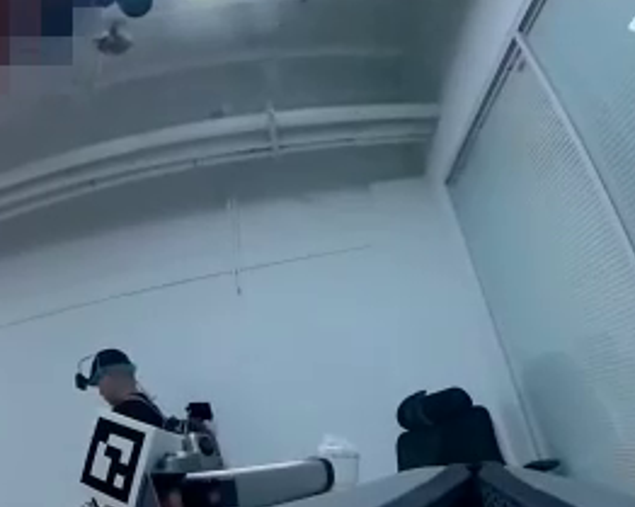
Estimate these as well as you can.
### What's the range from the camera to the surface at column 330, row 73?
8.8 ft

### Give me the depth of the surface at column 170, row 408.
6.9 ft

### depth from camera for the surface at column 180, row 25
7.8 ft

